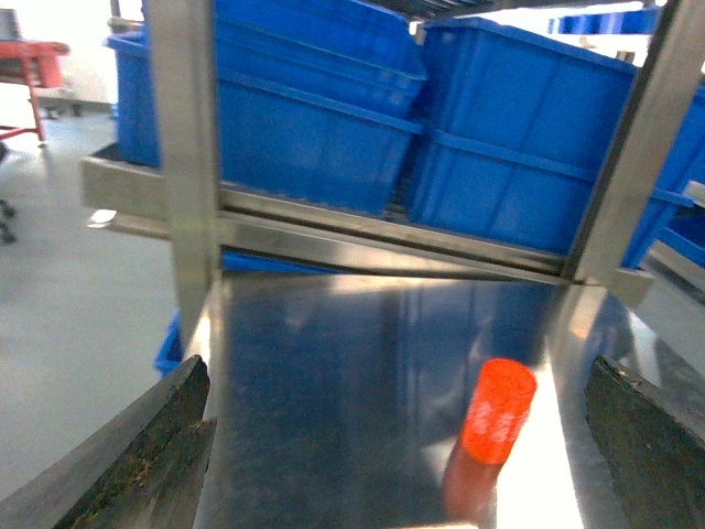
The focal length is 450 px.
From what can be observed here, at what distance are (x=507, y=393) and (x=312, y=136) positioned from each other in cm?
51.2

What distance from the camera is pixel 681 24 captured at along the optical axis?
54.5cm

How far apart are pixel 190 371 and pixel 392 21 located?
2.833ft

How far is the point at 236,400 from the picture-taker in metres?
0.429

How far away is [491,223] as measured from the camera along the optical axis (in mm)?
753

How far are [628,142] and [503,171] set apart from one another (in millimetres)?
174

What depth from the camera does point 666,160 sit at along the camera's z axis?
0.722 m

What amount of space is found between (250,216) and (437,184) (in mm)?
299

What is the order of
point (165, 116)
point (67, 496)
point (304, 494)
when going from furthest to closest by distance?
point (165, 116) > point (304, 494) > point (67, 496)

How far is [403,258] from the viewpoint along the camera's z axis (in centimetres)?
67.9

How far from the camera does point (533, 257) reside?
744 millimetres

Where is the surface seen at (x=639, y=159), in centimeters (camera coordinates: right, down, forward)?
(40.2, -16.6, 62.5)

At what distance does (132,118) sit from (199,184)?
17.8 cm

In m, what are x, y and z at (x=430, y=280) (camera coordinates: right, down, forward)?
(0.109, 0.009, 0.679)

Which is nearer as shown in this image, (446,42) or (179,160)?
(179,160)

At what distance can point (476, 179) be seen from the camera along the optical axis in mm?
711

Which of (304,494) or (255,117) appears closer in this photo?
(304,494)

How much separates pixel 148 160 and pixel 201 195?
0.157 m

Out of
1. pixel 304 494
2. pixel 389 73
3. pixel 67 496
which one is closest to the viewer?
pixel 67 496

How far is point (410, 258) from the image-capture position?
2.229 feet

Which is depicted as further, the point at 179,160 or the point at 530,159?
the point at 530,159

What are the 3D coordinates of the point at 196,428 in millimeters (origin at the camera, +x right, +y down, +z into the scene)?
(-33, 32, 91)

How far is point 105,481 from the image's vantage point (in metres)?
0.064
